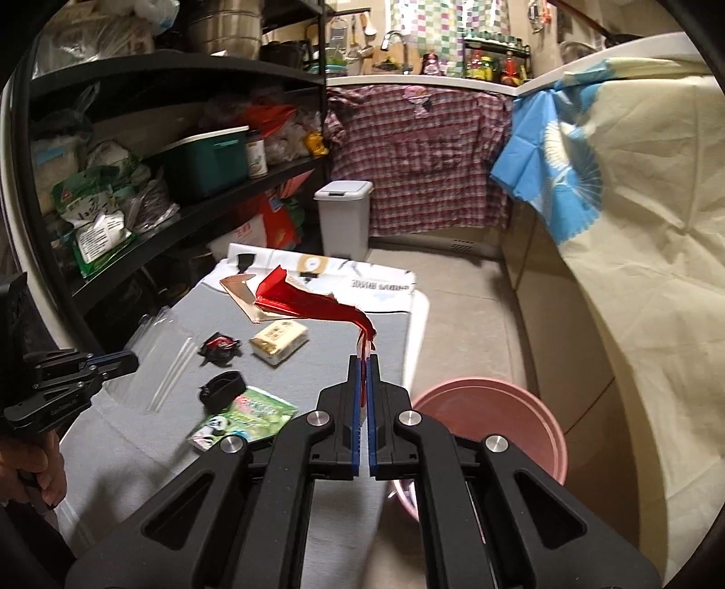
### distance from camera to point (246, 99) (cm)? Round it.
70 centimetres

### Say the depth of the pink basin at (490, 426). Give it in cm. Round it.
41 centimetres

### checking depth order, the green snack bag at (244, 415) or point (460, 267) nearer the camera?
The green snack bag at (244, 415)

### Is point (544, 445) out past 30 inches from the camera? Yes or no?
No

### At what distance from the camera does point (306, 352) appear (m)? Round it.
0.40 metres

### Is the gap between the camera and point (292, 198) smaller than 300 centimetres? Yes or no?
Yes

